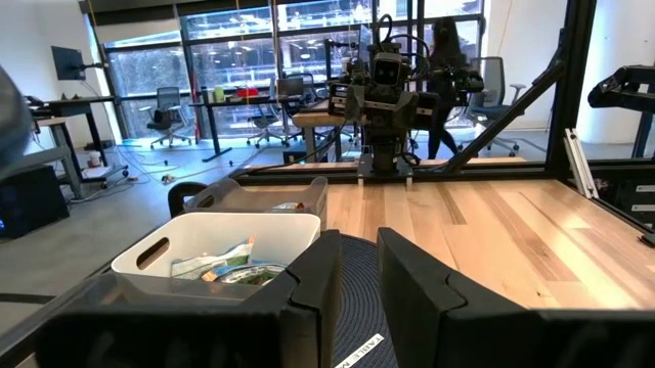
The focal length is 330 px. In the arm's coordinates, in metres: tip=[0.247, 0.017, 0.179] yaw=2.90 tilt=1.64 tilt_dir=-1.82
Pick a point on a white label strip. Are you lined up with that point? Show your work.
White label strip: pixel (364, 349)
Spot straight below the gripper: below the image
Error right in the image ≈ 0.010 m
Error up in the image ≈ 0.156 m
Image right, in the arm's axes = (cos(yaw), sin(yaw)) = (cos(2.90), sin(2.90)) = (-0.971, 0.239)
Image up, in the arm's axes = (-sin(yaw), cos(yaw)) = (-0.239, -0.971)
Move = error right * image right + error up * image up = 0.010 * (-0.971, 0.239) + 0.156 * (-0.239, -0.971) = (-0.047, -0.149) m
Goal = tip + move = (0.247, 0.017) + (-0.047, -0.149) = (0.200, -0.132) m
Distance to move = sqrt((-0.047)^2 + (-0.149)^2) = 0.156 m
Lined up (within 0.02 m)? 0.156 >= 0.02, so no
